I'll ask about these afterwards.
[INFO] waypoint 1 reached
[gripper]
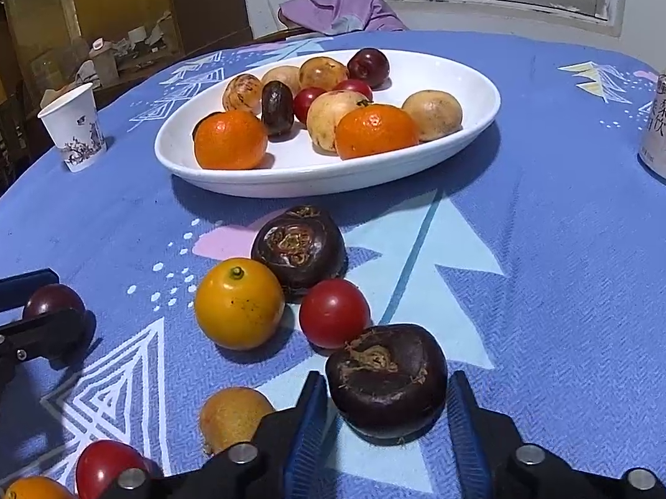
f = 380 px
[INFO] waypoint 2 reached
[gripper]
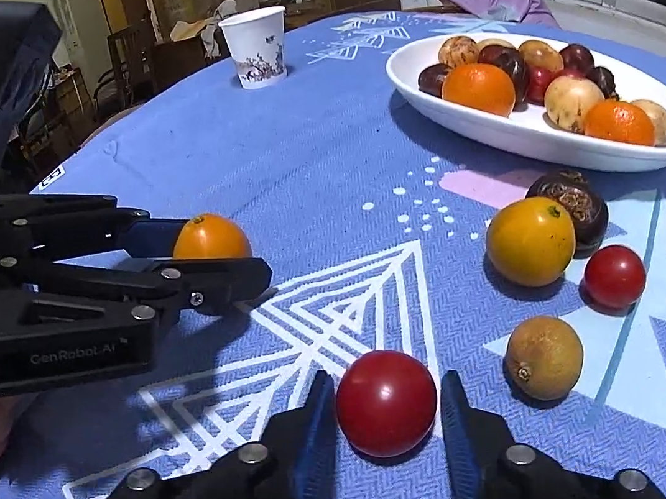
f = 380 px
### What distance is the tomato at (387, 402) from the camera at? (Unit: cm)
around 10.3 cm

